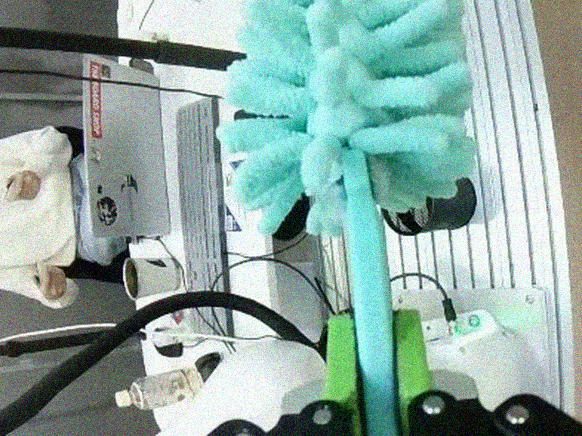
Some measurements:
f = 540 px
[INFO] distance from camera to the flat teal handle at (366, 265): 12.8 centimeters
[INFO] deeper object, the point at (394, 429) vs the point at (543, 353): the point at (543, 353)
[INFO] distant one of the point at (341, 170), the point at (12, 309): the point at (12, 309)
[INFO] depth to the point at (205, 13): 94.3 centimeters
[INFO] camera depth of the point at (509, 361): 51.3 centimeters
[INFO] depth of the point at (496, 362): 50.9 centimeters
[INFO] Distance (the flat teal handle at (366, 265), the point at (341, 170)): 2.7 centimeters
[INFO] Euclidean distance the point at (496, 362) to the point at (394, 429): 45.2 centimeters
